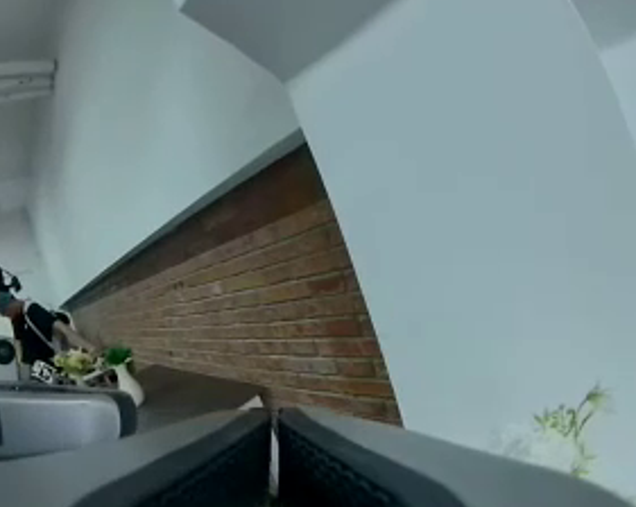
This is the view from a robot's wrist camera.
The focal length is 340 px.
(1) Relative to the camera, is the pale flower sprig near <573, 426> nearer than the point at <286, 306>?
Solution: yes
